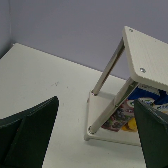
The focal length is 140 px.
> What is the Euclidean distance from the gripper fingertips to the top board at (165, 66) in millimeters?
Around 227 millimetres, I'd say.
